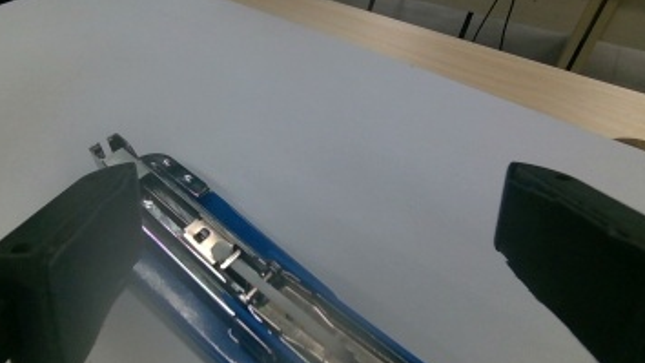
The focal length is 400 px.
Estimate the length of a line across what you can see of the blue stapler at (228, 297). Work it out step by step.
True span ~ 5.2 cm
Edge pixels: (190, 344), (274, 242)
Apparent span = sqrt((274 - 190)**2 + (344 - 242)**2) = 132 px
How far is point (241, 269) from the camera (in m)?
0.144
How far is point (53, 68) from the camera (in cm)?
31.6
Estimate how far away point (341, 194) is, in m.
0.207
